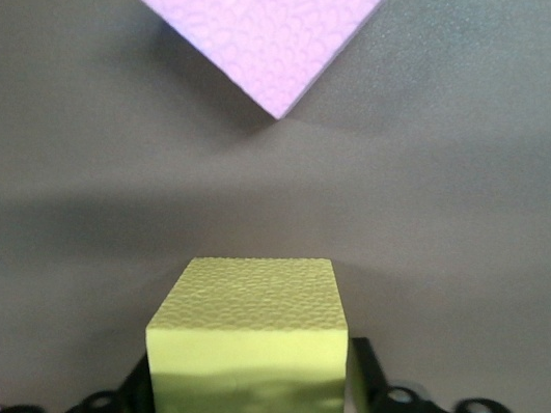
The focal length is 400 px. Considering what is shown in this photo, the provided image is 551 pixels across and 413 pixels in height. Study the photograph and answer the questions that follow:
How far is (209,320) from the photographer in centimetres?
11.8

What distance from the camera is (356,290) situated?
0.17 metres

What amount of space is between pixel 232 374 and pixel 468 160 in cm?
12.2

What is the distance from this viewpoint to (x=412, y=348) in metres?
0.18

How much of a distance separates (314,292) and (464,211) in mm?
77

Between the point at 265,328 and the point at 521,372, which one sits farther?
the point at 521,372

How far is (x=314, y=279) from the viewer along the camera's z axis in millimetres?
148

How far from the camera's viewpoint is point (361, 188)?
0.543ft

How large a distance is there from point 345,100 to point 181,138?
6.8 centimetres

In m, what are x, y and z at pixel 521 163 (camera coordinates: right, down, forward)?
(0.101, -0.018, 0.160)

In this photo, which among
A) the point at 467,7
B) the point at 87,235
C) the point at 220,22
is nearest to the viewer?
the point at 220,22

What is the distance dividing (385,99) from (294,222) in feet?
0.20

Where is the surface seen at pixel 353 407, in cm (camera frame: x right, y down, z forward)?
(3.6, 9.3, 18.4)

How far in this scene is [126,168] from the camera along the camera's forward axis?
16.9cm

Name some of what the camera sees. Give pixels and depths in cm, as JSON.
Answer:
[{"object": "yellow block", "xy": [250, 366], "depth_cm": 11.4}]

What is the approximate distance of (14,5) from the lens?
158mm

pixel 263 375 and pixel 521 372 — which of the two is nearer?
pixel 263 375

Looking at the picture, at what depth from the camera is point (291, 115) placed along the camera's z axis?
16.1 cm
